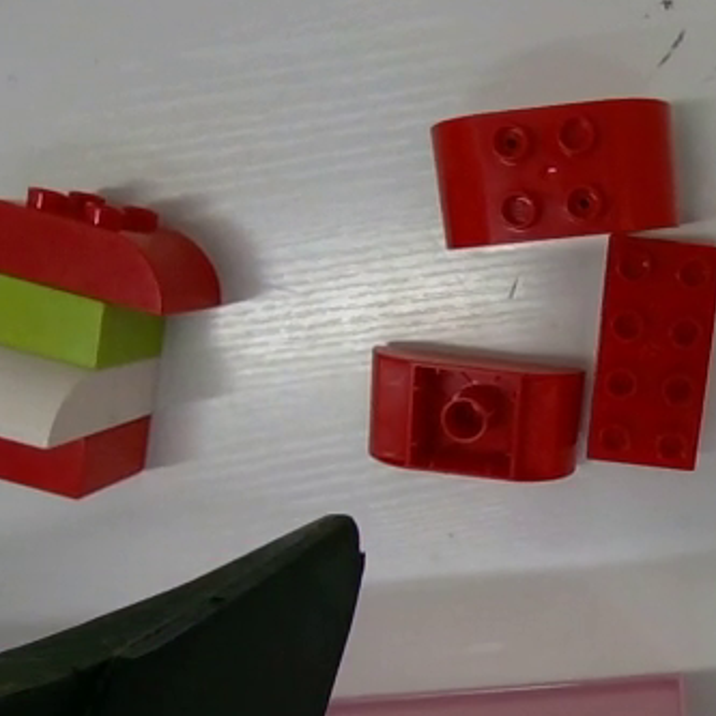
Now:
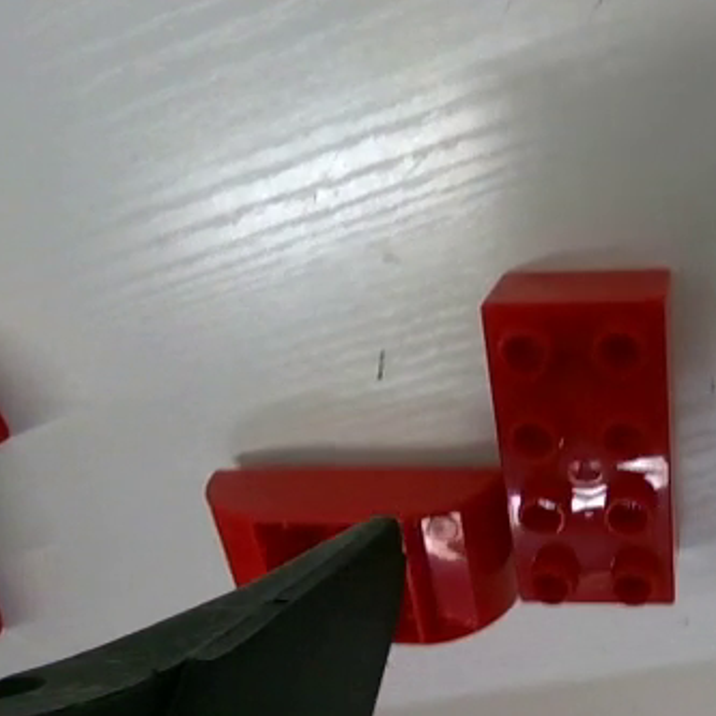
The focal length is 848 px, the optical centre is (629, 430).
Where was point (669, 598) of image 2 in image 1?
[691, 467]
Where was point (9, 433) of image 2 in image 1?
[220, 301]
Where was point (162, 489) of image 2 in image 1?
[322, 362]
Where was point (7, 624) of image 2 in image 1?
[148, 466]
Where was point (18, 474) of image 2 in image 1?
[214, 335]
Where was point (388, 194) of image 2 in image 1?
hidden
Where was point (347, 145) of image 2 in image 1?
hidden
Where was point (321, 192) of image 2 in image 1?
hidden
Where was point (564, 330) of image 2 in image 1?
[659, 259]
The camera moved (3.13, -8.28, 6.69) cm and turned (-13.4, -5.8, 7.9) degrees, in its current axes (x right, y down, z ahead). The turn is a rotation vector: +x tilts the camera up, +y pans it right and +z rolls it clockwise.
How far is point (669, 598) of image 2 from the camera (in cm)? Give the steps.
Same point in image 1: (691, 467)
Lens distortion: small
With the camera's turn undone = (691, 467) rotated by (13.4, 5.8, -7.9) degrees = (771, 251)
Shift in y = 251 − 598 = -347 px
Pixels from centre = 251 − 430 = -179 px
Depth = (focal length × move down − pixels from centre × move ahead) ÷ shift = (848 × (-8.28) − (-179) × 6.69) ÷ (-347) = (-7021.44 − (-1197.51)) ÷ (-347) = -5823.93 ÷ (-347) = 16.8 cm
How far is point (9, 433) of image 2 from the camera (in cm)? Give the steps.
Same point in image 1: (220, 301)
Lens distortion: too large to triangulate
Estimated depth ≈ 18.5 cm
